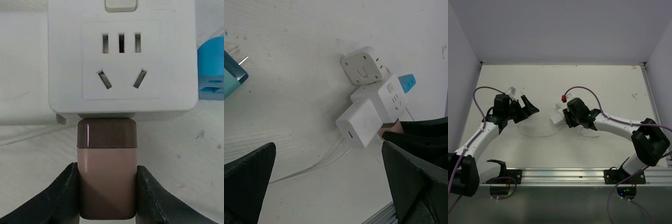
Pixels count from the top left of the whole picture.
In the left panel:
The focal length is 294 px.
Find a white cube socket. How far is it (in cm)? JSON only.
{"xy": [121, 58], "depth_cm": 11.2}
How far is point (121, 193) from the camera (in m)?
0.103
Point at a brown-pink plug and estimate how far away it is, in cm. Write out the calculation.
Position in the image: (106, 155)
Endpoints: (78, 169), (136, 169)
Span in the image = 136 − 78 = 58 px
True span ≈ 2.5 cm
Distance = focal length × true span ÷ span in the image = 294 × 2.5 ÷ 58 = 12.7 cm
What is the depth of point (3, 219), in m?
0.080
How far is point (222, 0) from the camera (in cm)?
18.0
